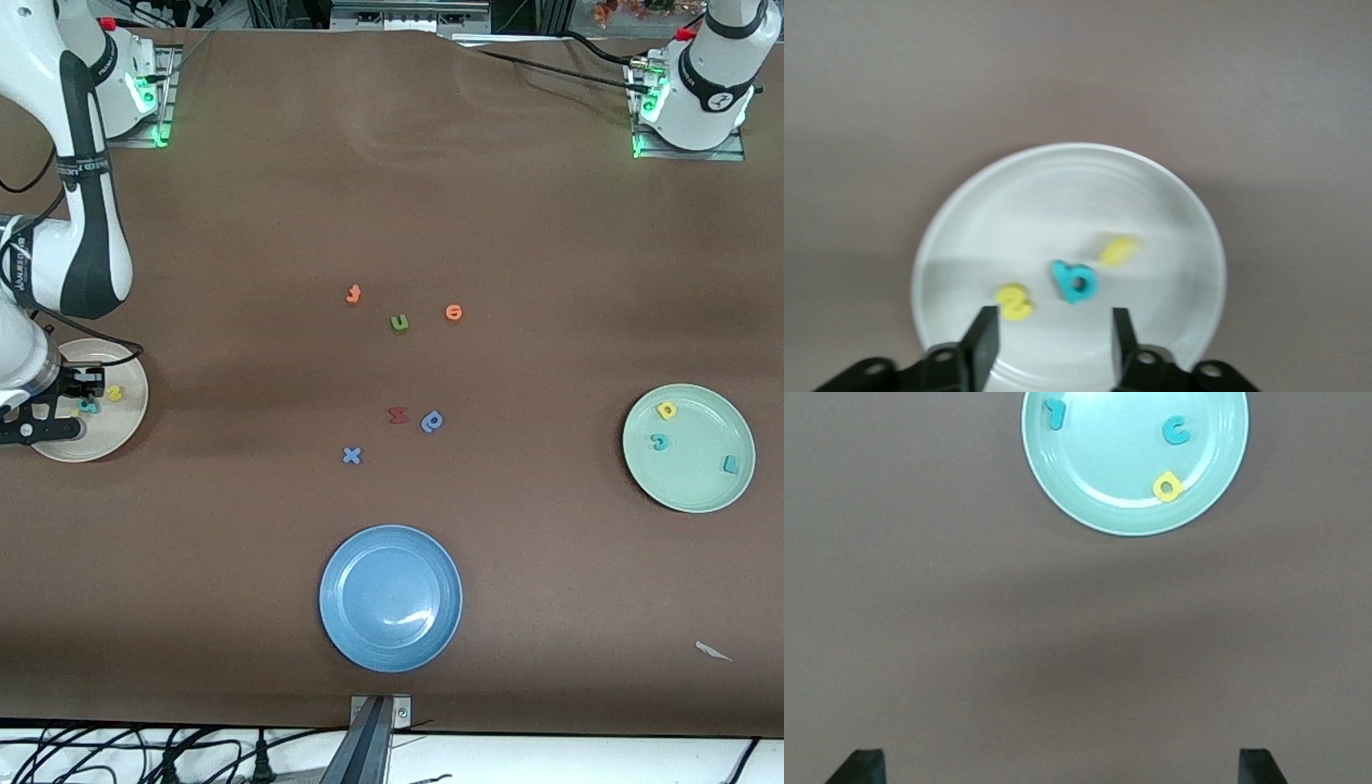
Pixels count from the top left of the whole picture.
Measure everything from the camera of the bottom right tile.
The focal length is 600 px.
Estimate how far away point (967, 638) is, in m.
0.58
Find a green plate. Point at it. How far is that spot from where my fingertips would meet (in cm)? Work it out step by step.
Where the fingertips would meet: pixel (1064, 761), depth ≈ 16.4 cm
Green plate: pixel (1113, 476), depth ≈ 54.8 cm
Forward = object depth - fingertip depth = 54.8 - 16.4 = 38.4 cm
Right of the fingertips ≈ 2.1 cm
Down from the fingertips ≈ -11.7 cm
Distance = √(forward² + right² + down²) = √(38.4² + 2.1² + (-11.7)²) = 40.2 cm
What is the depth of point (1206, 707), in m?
0.59
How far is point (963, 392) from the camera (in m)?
0.54
